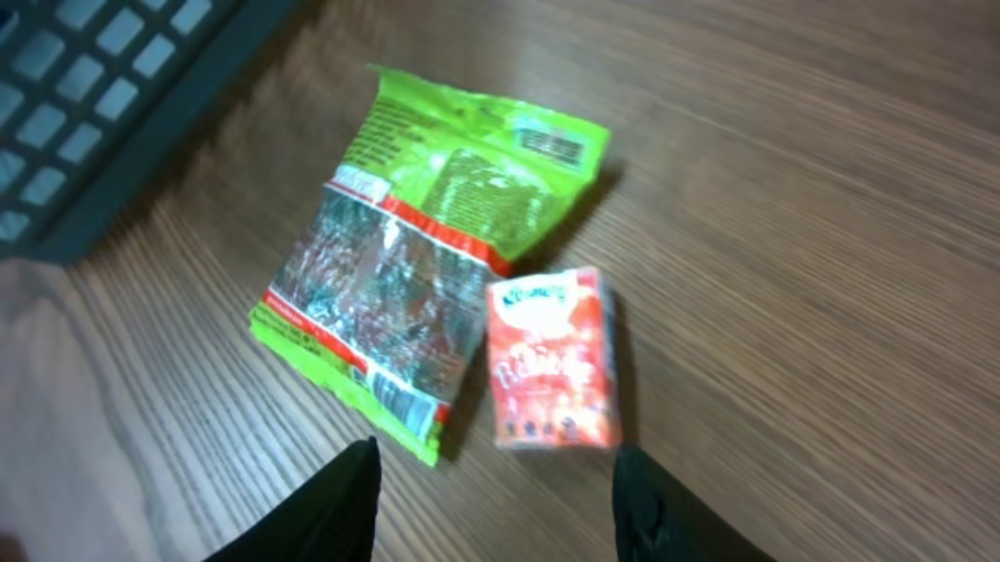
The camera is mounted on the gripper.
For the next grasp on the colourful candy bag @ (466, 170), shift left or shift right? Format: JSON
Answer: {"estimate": "left"}
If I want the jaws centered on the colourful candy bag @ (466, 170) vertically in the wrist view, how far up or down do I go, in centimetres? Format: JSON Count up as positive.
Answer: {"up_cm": 1.6}
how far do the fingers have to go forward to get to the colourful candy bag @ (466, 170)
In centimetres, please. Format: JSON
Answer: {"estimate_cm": 18.1}
